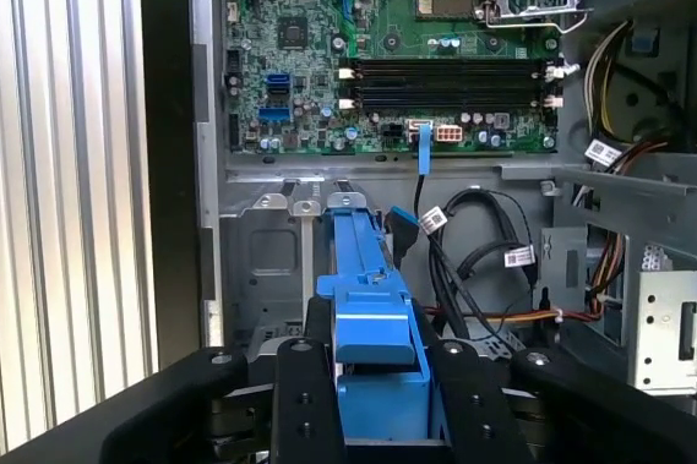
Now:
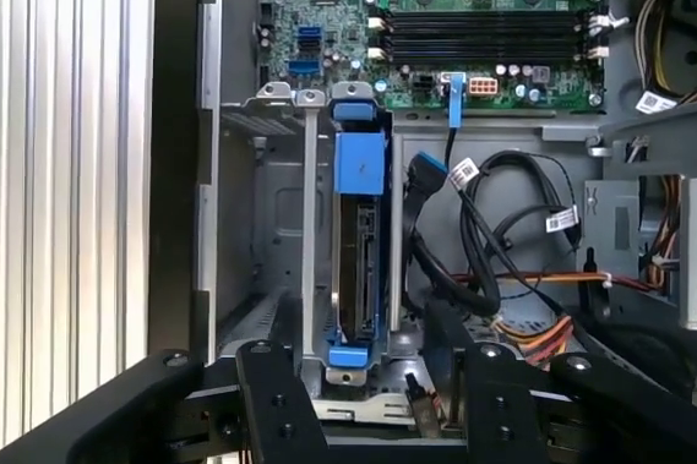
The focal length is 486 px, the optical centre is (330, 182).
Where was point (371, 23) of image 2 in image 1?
[342, 74]
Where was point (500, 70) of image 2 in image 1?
[464, 118]
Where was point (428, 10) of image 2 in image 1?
[395, 56]
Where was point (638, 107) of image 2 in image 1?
[587, 153]
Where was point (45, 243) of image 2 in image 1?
[9, 294]
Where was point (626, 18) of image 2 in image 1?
[577, 65]
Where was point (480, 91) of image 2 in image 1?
[446, 138]
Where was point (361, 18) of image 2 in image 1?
[330, 63]
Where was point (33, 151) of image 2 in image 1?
out of view
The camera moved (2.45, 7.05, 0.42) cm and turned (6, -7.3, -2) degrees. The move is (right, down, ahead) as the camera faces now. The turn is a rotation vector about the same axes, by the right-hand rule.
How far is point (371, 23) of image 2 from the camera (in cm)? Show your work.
Same point in image 1: (342, 74)
Lens distortion: small
Without the rotation = (342, 74) rotated by (-6, 7.3, 2) degrees = (407, 127)
Parallax in y = 127 - 23 = 104 px
Pixels from centre = 127 - 182 = -55 px
Depth = (focal length · move down - pixels from centre · move ahead) / parallax = (486 · 7.05 - (-55) · 0.42) / 104 = (3426.3 - (-23.1)) / 104 = 3449.4 / 104 = 33.2 cm
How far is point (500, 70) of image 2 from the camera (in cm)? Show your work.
Same point in image 1: (464, 118)
Lens distortion: small
Without the rotation = (464, 118) rotated by (-6, 7.3, 2) degrees = (533, 174)
Parallax in y = 174 - 70 = 104 px
Pixels from centre = 174 - 182 = -8 px
Depth = (focal length · move down - pixels from centre · move ahead) / parallax = (486 · 7.05 - (-8) · 0.42) / 104 = (3426.3 - (-3.36)) / 104 = 3429.66 / 104 = 33.0 cm
